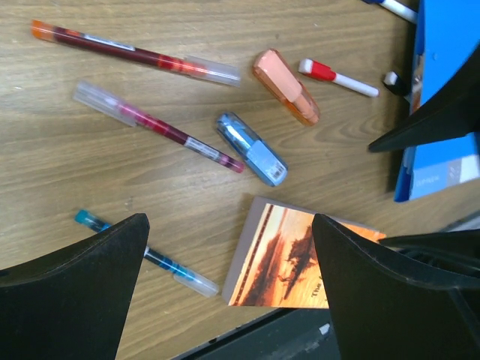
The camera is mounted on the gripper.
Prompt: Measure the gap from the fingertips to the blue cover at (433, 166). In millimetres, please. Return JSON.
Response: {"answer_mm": 329}

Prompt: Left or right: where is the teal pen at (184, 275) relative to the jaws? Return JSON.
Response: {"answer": "left"}

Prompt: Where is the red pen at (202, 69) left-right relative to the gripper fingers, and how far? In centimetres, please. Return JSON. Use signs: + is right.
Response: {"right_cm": -2.4}

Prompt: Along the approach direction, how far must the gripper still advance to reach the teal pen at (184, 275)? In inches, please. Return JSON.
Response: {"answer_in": 0.9}

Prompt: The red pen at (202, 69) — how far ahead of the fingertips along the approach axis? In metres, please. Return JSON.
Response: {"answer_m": 0.135}

